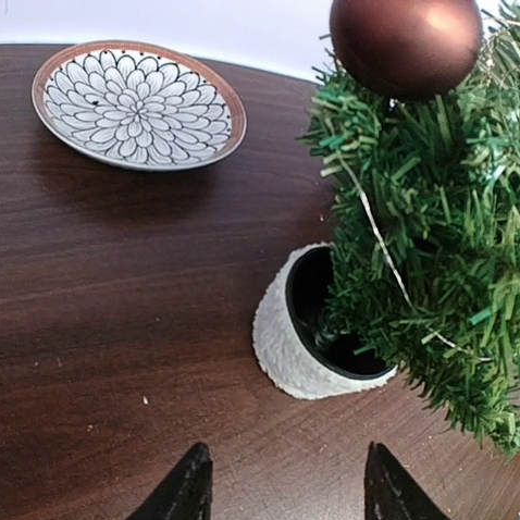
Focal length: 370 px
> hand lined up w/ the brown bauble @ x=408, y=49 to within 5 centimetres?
no
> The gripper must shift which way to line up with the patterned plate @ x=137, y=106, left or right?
left
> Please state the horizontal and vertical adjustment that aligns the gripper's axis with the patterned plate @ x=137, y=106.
left 150 millimetres; up 106 millimetres
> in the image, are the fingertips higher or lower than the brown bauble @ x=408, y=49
lower
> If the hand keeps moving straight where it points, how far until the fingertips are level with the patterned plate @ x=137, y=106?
around 288 millimetres
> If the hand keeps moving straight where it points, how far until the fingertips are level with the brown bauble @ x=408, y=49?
around 38 millimetres
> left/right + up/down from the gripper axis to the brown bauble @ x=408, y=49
right 32 millimetres; up 107 millimetres
